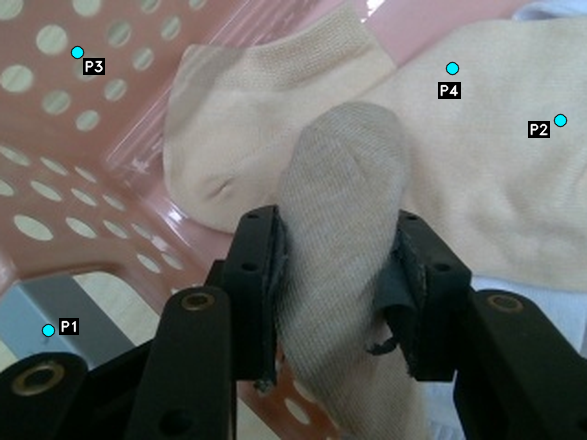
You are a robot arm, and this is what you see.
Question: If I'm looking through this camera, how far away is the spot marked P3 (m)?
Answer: 0.121

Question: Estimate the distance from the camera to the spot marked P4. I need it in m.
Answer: 0.124

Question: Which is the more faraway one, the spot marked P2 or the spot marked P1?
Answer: spot marked P2

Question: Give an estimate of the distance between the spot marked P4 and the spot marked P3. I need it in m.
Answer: 0.115

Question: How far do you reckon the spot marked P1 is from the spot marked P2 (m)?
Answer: 0.137

